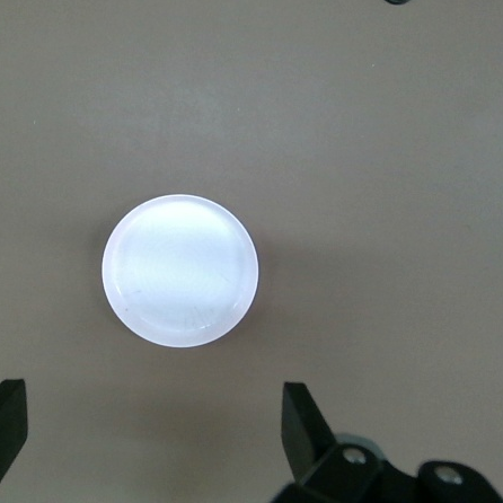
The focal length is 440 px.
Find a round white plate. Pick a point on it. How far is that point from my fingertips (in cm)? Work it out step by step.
Where the fingertips would meet: pixel (159, 393), depth ≈ 16.4 cm
Round white plate: pixel (181, 257), depth ≈ 52.6 cm
Ahead = object depth - fingertip depth = 52.6 - 16.4 = 36.2 cm
Right of the fingertips ≈ 0.3 cm
Down from the fingertips ≈ -3.1 cm
Distance = sqrt(ahead^2 + right^2 + down^2) = sqrt(36.2^2 + 0.3^2 + (-3.1)^2) = 36.3 cm
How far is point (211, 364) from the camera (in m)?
0.55
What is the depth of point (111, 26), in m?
0.50
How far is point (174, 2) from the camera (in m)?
0.49
